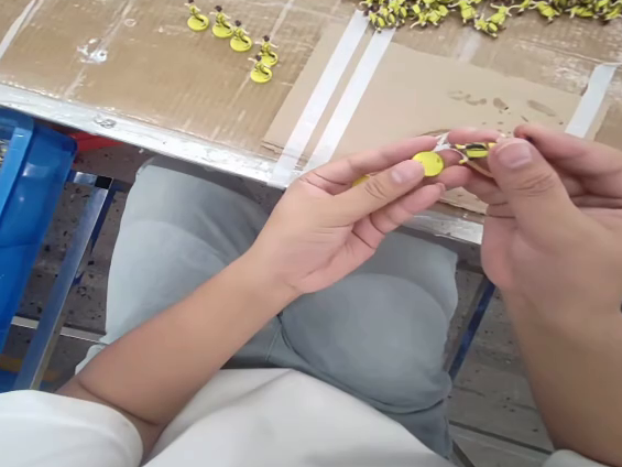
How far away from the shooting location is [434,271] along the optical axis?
0.36 meters

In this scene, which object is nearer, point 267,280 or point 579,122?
point 267,280

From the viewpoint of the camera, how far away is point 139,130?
0.26 m

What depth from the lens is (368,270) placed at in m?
0.35

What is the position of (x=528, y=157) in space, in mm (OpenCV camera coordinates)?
(90, -43, 154)

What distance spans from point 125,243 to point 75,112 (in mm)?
183

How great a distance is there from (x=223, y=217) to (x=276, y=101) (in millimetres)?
163

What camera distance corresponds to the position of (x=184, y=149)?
0.868 feet

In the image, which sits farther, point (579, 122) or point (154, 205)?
point (154, 205)

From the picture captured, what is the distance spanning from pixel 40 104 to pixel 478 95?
0.36 meters

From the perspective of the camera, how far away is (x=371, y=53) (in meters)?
0.27

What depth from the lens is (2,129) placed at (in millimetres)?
367

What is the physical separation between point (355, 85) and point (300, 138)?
0.244 ft

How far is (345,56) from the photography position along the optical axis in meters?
0.27

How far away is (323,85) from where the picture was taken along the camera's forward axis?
10.55 inches

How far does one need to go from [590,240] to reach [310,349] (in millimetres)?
296

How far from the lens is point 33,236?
17.96 inches

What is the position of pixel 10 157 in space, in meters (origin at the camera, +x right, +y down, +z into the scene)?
(-0.353, -0.116, 0.352)

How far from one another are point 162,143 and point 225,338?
0.20m

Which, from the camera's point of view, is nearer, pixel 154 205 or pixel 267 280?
pixel 267 280

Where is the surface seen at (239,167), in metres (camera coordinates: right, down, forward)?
(-0.059, -0.071, 0.271)
